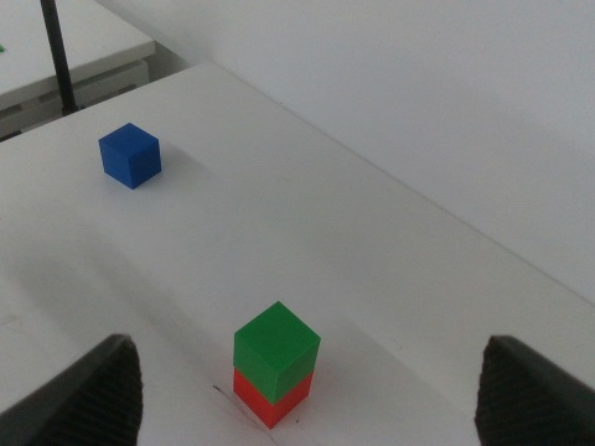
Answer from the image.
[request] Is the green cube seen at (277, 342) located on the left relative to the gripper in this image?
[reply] yes
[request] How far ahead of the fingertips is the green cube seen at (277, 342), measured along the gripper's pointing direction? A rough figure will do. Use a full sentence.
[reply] Depth-wise, along the approach, the green cube seen at (277, 342) lies in front of the fingers by 0.27 m.
